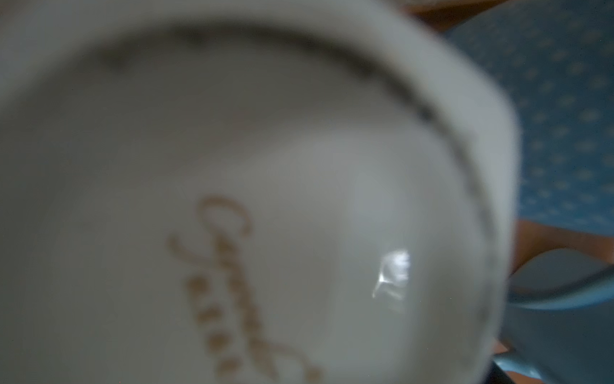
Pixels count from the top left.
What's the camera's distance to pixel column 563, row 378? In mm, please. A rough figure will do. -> 146 mm
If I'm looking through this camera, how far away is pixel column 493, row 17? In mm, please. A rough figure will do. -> 89 mm
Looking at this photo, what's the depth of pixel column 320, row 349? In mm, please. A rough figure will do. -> 61 mm
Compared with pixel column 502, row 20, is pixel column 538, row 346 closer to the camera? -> No
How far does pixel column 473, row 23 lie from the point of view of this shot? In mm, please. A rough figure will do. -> 98 mm
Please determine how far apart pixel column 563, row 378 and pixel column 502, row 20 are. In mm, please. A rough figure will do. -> 177 mm
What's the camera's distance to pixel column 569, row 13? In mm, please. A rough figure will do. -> 67 mm
